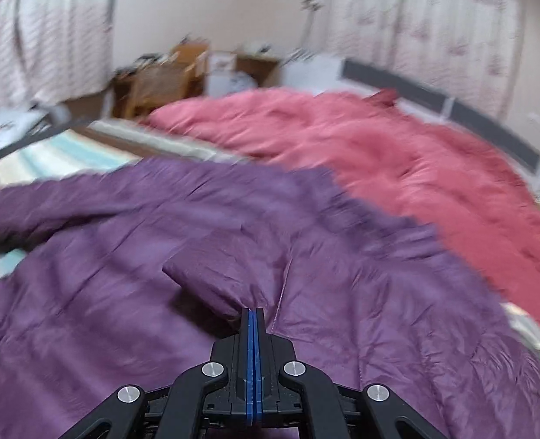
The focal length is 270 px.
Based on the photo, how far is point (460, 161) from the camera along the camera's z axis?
86.7 cm

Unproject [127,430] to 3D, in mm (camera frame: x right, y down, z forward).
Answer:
(-34, 49, 41)

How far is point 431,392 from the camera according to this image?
4.96 inches

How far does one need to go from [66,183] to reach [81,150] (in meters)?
0.197

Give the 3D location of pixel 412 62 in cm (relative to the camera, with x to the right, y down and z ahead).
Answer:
(117.2, -131.9, 167.3)

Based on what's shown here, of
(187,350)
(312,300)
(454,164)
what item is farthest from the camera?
(454,164)

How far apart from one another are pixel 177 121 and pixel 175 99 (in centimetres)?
78.3

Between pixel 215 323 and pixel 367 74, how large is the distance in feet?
7.684

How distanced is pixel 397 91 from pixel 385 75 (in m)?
0.163

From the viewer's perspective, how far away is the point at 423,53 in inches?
62.39

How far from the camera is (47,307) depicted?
0.126 metres

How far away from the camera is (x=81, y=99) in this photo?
139.3 centimetres

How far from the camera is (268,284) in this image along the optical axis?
0.160 metres

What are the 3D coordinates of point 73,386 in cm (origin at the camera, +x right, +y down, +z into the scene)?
(-10.1, 8.3, 8.8)

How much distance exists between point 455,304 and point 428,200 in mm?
336

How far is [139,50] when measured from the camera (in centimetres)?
159.9

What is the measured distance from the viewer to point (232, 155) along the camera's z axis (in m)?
0.426

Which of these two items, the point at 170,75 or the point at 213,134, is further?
the point at 170,75

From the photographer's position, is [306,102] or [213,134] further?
[306,102]

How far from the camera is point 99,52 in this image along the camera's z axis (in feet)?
4.141

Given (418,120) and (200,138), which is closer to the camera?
(200,138)

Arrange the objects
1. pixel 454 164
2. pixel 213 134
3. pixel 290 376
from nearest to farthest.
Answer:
pixel 290 376 → pixel 213 134 → pixel 454 164

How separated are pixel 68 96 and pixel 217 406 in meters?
1.930
